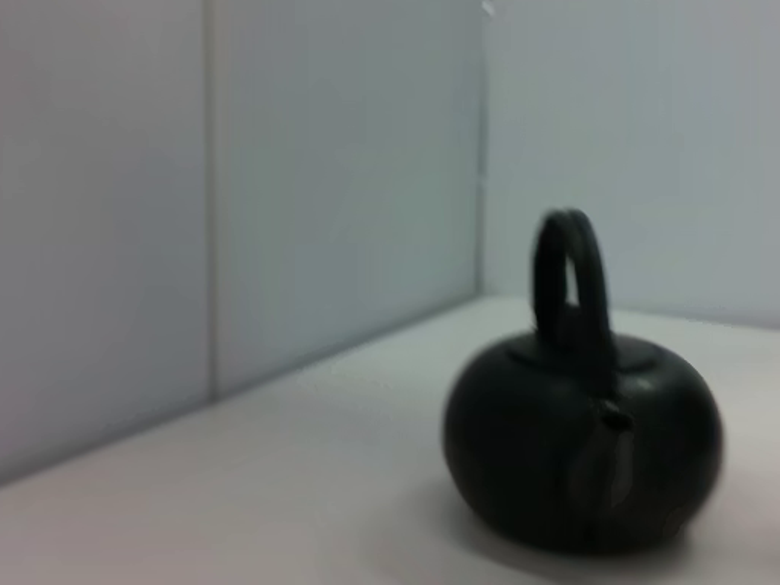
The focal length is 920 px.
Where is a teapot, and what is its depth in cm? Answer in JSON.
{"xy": [583, 439], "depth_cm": 39.0}
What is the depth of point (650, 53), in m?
0.86
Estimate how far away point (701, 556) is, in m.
0.44
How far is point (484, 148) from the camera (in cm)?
92.8
